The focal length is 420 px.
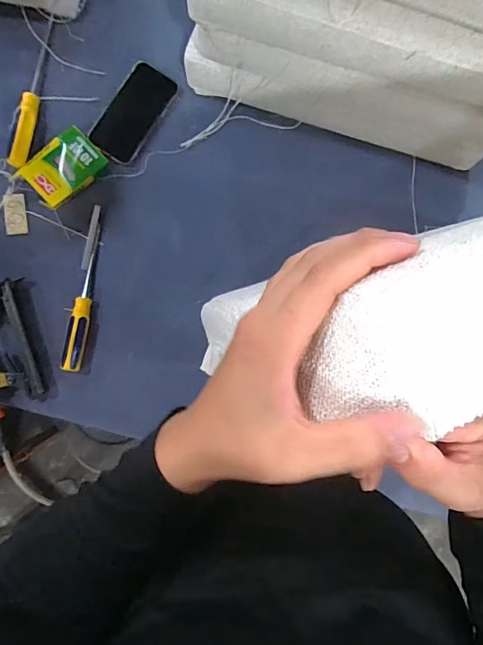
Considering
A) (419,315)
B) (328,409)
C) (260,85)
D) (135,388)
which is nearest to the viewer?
(419,315)

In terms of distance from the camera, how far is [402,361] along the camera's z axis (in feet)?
0.658

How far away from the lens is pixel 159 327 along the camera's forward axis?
0.707 metres

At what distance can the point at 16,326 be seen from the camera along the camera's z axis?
0.639 meters

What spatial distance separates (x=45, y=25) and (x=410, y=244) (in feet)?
2.479

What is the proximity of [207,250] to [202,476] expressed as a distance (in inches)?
20.79

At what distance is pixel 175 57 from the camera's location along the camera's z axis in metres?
0.702

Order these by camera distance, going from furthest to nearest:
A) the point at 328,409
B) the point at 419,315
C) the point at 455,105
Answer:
the point at 455,105 → the point at 328,409 → the point at 419,315

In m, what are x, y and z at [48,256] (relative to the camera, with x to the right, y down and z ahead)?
(-0.301, -0.103, 0.659)

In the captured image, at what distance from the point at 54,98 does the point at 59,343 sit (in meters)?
0.389

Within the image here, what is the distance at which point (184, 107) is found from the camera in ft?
2.256

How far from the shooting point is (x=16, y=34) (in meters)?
0.664

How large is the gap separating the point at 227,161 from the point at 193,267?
18.3cm

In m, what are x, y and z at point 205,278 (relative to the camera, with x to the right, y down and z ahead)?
(-0.063, -0.076, 0.732)

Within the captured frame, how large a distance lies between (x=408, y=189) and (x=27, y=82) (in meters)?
0.666

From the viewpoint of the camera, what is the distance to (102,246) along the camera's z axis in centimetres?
66.7

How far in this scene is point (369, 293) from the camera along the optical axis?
0.201 metres

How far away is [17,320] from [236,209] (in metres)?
0.391

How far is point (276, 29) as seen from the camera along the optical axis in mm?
517

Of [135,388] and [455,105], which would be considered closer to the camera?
[455,105]

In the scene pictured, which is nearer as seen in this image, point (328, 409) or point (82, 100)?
point (328, 409)

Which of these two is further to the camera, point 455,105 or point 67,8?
point 67,8

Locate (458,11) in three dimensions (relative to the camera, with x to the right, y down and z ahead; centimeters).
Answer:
(23.2, -33.2, 45.1)
